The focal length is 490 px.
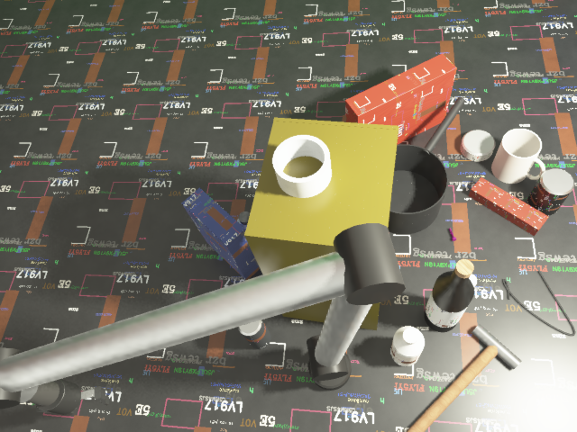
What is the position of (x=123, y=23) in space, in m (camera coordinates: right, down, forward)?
(-0.598, -0.696, 1.772)

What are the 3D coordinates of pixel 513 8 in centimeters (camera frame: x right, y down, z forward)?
(71.5, -66.1, 155.9)

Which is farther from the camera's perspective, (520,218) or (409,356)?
(520,218)

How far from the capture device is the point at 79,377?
3.858 ft

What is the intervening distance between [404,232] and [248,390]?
53.4cm

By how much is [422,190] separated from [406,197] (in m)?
0.048

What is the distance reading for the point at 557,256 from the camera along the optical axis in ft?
3.818

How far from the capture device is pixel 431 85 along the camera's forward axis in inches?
47.92

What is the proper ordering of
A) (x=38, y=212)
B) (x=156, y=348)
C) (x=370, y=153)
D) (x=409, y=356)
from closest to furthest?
(x=156, y=348) < (x=370, y=153) < (x=409, y=356) < (x=38, y=212)

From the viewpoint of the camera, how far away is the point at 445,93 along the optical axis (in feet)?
4.189

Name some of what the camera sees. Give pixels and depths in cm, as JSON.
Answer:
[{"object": "mug", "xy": [516, 166], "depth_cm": 120.2}, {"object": "box", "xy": [222, 232], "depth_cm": 106.4}, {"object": "can", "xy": [551, 191], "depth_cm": 112.7}, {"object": "bottle", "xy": [450, 297], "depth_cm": 94.2}]

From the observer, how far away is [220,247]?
1.158 meters

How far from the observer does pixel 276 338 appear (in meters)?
1.158

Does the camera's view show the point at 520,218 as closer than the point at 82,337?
No

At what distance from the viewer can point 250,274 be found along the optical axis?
122.8cm

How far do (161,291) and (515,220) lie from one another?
900 mm

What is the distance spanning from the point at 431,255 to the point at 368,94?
1.391ft

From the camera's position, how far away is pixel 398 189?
4.267ft
